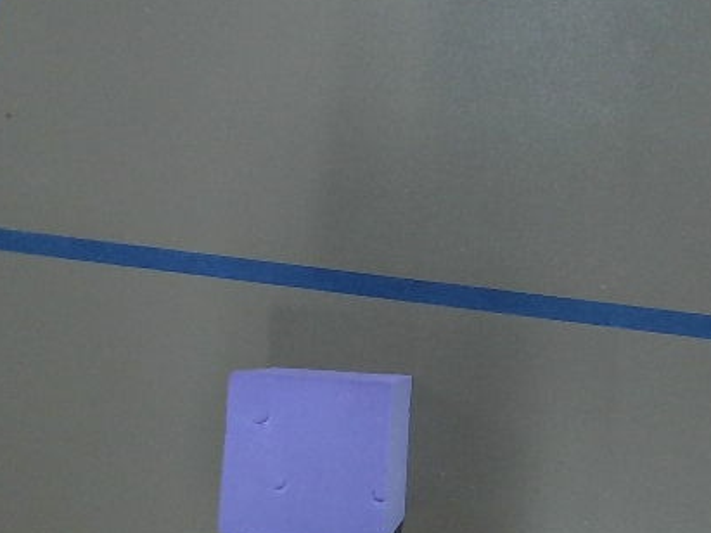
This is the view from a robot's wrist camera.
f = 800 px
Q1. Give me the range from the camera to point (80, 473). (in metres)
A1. 0.366 m

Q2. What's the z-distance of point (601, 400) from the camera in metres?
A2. 0.334 m

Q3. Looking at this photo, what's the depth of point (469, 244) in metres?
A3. 0.348 m

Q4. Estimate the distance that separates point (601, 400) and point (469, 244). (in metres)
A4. 0.088 m

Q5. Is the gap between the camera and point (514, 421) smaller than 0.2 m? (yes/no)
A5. No

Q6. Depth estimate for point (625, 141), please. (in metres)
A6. 0.342 m

